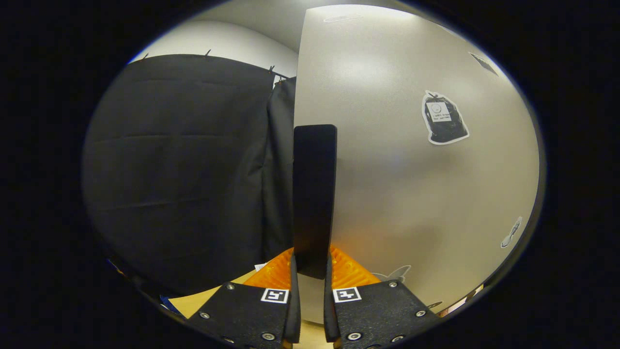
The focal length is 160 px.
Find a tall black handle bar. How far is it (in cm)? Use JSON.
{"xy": [314, 194], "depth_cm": 11.3}
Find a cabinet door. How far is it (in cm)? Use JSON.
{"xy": [412, 194], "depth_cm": 11.2}
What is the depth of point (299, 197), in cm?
11.8
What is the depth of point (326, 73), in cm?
13.3
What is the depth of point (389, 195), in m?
0.121
